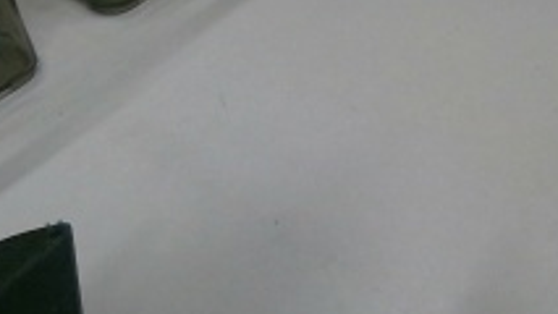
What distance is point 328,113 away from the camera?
18.7 cm

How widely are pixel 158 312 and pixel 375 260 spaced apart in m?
0.06

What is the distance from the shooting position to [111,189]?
0.16m

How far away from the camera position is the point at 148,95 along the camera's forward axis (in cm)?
19.0

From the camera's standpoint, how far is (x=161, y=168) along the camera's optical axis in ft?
0.56

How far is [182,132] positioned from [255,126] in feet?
0.07

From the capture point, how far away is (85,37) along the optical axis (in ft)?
0.68

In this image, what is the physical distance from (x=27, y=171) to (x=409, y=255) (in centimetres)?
11.2

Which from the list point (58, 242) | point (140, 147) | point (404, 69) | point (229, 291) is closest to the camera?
point (58, 242)

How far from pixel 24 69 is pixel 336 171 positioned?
106 millimetres

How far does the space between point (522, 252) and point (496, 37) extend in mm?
96

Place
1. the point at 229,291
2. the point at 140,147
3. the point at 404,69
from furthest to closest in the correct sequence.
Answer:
the point at 404,69 → the point at 140,147 → the point at 229,291

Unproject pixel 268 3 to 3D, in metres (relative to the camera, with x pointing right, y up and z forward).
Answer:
(-0.004, 0.058, 0.224)

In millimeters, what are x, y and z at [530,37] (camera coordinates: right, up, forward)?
(96, 45, 217)

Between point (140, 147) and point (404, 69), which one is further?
point (404, 69)

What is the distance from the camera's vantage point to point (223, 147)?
0.18 metres

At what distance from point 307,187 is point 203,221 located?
0.03m

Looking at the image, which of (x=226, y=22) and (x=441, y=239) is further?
(x=226, y=22)

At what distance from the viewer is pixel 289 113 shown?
18.6 cm

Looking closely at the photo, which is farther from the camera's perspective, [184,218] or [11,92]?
[11,92]

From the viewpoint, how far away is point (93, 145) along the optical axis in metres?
0.17

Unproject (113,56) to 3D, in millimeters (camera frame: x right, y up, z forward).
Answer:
(-56, 34, 202)

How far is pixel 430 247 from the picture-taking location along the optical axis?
0.506 ft
